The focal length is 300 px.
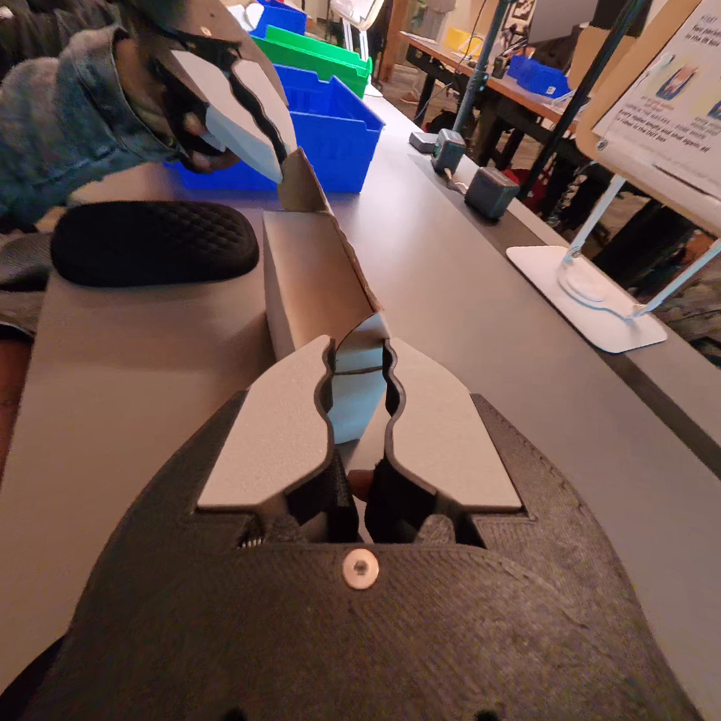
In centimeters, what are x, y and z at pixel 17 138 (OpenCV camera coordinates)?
(-29.3, -19.0, 25.8)

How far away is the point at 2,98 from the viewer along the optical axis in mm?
248

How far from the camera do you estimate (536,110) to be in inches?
60.26

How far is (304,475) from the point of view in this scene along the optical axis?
6.9 cm

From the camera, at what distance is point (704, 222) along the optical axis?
316 mm

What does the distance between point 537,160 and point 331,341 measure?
1.75 m

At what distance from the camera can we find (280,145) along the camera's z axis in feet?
0.71

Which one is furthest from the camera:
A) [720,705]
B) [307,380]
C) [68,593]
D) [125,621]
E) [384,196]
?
[384,196]

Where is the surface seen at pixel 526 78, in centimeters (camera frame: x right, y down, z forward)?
(100.2, -170.6, 182.8)

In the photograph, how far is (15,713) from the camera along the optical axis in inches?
5.02

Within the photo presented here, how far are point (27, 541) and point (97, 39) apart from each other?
351 mm

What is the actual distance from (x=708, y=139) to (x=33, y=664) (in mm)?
659

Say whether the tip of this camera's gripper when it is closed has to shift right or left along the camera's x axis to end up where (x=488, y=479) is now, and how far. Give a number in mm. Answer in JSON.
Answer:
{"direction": "right", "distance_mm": 29}

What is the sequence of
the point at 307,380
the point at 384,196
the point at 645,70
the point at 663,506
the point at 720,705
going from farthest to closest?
1. the point at 384,196
2. the point at 645,70
3. the point at 663,506
4. the point at 720,705
5. the point at 307,380

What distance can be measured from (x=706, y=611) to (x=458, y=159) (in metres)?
0.73

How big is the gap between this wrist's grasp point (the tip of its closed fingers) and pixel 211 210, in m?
0.32

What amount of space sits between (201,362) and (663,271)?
252.5cm

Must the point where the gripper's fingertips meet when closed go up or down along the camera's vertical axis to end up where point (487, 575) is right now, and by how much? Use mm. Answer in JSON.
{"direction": "down", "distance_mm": 43}

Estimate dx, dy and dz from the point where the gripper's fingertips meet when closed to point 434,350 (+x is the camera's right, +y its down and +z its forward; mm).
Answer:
(81, -3, 184)

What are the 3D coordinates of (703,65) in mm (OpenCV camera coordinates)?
(362, -312, 319)

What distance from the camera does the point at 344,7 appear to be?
88.5 cm

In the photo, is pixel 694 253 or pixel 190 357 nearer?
pixel 190 357

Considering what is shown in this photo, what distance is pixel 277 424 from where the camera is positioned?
83 millimetres

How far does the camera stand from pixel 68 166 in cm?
27.9

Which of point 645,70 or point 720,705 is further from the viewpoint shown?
point 645,70

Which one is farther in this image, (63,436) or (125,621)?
(63,436)

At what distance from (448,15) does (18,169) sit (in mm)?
4421
